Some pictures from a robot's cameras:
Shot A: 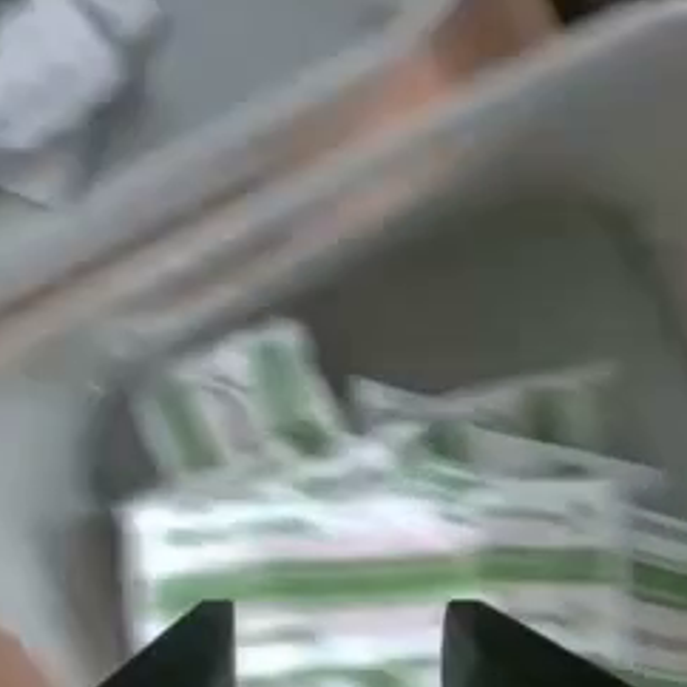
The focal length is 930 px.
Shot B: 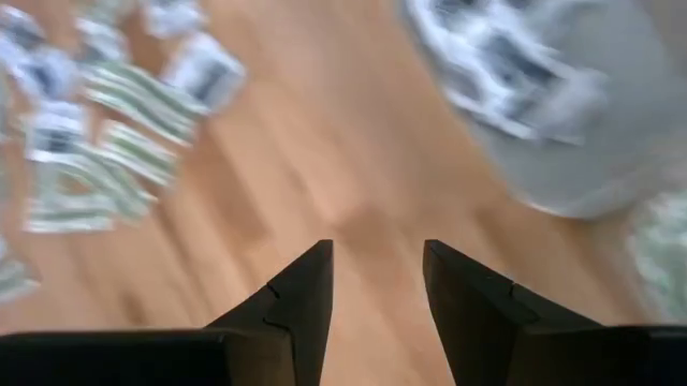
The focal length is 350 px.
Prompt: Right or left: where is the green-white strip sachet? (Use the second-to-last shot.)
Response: left

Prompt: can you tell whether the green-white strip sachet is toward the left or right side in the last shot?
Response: left

